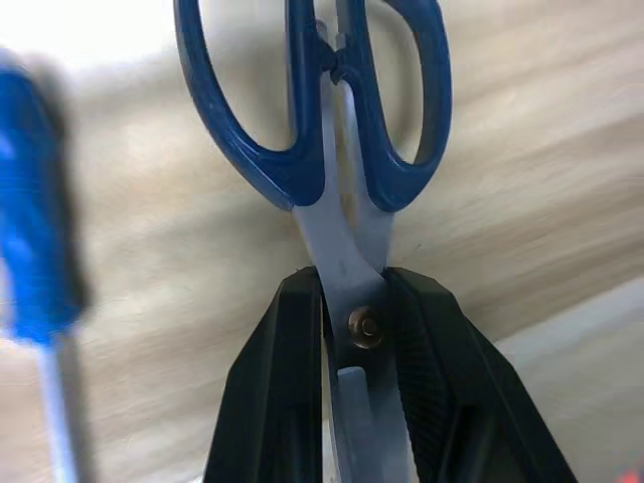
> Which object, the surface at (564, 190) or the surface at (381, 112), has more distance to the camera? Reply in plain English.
Probably the surface at (564, 190).
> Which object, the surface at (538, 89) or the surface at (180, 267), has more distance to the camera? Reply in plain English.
Probably the surface at (538, 89).
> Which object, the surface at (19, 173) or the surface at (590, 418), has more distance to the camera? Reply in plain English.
Probably the surface at (590, 418).
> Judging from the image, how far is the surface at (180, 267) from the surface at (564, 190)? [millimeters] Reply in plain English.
141 millimetres
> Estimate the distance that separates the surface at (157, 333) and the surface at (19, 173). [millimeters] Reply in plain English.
59 millimetres
